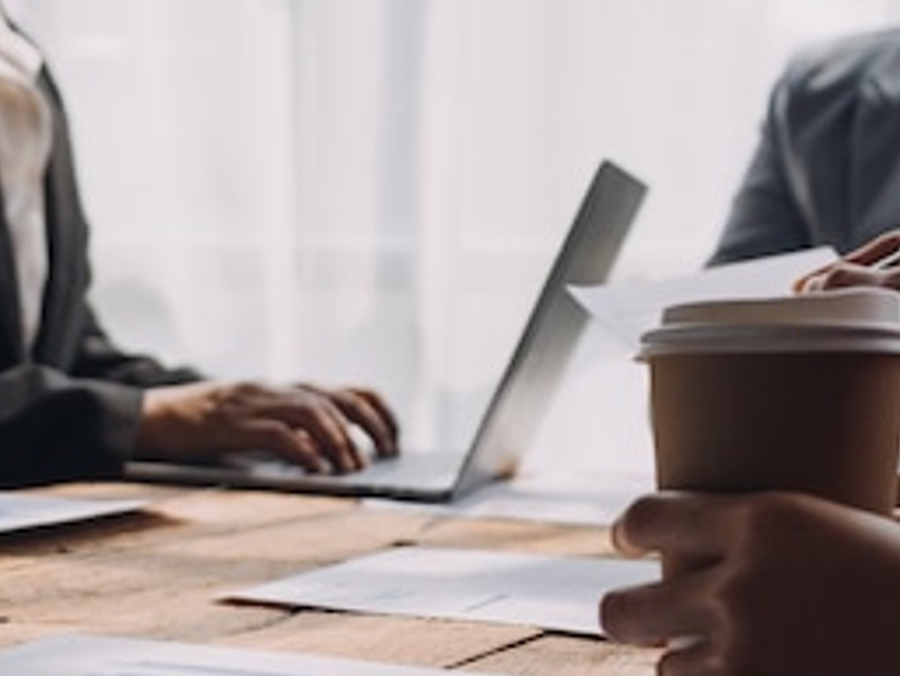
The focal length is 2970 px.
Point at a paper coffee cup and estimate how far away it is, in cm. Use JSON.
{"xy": [782, 394], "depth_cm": 87.2}
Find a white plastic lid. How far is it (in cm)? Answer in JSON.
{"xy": [789, 323], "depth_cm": 86.3}
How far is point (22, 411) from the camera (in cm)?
159.8
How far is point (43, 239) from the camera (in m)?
2.041
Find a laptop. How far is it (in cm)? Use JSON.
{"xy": [506, 397], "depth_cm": 148.5}
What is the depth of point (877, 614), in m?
0.832
